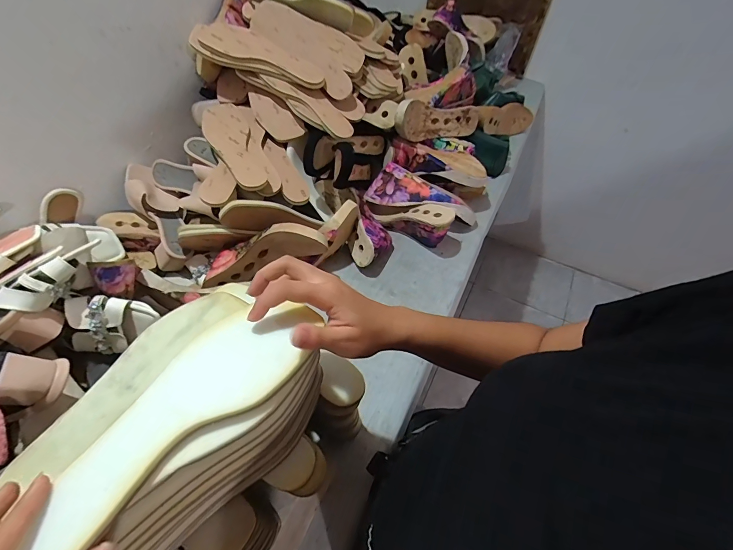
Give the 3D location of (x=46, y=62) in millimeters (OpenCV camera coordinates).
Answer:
(-528, -350, 586)

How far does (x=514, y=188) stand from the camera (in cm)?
146.2

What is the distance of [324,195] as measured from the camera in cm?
80.9

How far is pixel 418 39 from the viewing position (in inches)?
36.17

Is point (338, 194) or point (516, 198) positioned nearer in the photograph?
point (338, 194)

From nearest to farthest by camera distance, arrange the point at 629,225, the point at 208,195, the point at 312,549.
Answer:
the point at 312,549
the point at 208,195
the point at 629,225

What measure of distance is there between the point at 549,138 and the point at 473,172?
2.594 feet

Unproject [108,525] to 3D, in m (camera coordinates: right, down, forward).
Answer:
(-0.166, 0.161, 0.228)

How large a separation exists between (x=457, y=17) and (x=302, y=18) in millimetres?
529

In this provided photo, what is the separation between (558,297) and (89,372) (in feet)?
5.49

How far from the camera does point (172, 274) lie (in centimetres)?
70.3

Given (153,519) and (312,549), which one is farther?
(312,549)

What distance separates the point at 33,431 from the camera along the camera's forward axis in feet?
1.45

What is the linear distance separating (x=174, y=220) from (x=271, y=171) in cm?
24.0

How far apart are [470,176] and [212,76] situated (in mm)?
588

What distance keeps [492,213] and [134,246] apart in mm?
781

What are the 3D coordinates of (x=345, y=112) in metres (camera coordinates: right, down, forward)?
(-0.044, -0.339, 0.739)

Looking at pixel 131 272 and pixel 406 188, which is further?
pixel 406 188

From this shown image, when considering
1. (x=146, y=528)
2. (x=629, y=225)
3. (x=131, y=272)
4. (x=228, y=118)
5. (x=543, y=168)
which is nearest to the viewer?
(x=146, y=528)

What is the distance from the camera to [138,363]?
1.123ft

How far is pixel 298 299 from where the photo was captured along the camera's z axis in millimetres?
289

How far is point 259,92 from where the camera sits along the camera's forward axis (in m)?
0.73

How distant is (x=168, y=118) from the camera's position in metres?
0.77
